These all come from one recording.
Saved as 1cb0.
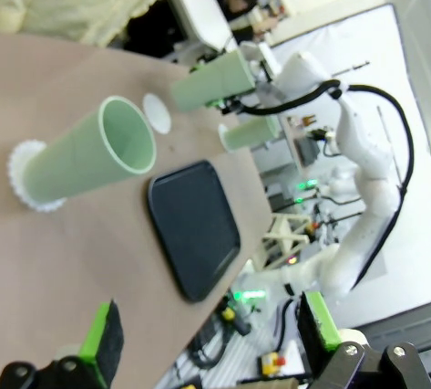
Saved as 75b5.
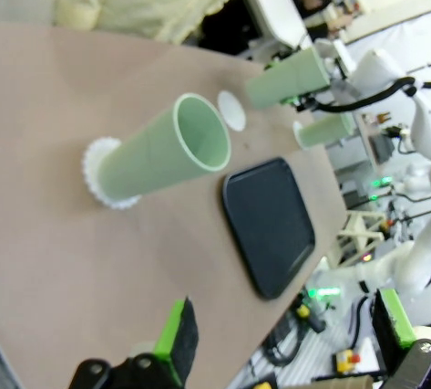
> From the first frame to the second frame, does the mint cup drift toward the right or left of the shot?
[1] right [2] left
[1] right
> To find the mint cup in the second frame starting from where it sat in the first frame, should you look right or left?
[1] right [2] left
[1] right
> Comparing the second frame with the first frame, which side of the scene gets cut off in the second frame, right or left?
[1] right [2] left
[1] right
